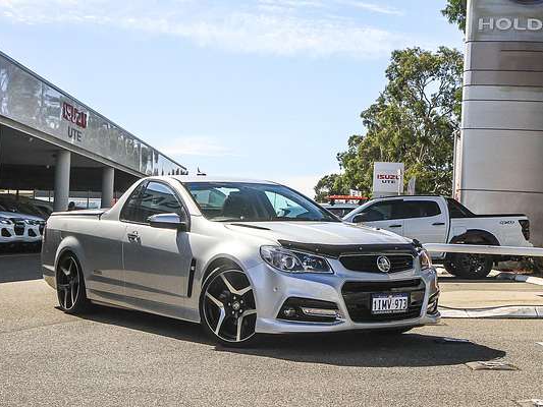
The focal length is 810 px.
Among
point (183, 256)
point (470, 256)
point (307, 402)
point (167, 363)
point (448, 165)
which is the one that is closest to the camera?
point (307, 402)

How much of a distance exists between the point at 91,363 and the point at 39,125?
17408 mm

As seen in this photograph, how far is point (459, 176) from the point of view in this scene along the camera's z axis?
21813 mm

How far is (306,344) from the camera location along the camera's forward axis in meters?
7.15

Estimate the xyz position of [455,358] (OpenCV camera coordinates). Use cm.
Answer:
(150, 127, 658)

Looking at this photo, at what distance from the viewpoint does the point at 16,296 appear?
1046 centimetres

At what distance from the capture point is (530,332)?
830 centimetres

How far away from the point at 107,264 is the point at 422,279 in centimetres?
326

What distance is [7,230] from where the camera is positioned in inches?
833

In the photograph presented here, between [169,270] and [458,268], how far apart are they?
9923mm

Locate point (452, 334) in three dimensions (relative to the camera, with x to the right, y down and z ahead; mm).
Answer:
(1805, 1303, 8029)

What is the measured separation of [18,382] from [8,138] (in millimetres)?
20744

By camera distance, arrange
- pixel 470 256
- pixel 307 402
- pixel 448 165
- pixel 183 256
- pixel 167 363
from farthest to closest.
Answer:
pixel 448 165, pixel 470 256, pixel 183 256, pixel 167 363, pixel 307 402

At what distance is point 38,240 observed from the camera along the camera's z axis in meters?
21.9

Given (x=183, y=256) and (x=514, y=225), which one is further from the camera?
(x=514, y=225)

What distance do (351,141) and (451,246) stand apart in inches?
2672

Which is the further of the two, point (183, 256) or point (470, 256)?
point (470, 256)

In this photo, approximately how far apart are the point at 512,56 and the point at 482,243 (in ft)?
23.5

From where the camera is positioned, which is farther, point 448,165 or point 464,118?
point 448,165

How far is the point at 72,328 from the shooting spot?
7.88m

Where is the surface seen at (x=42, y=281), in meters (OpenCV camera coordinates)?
(-3.66, 1.24, 12.84)

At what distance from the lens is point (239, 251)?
672 centimetres

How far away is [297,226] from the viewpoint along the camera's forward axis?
7243mm
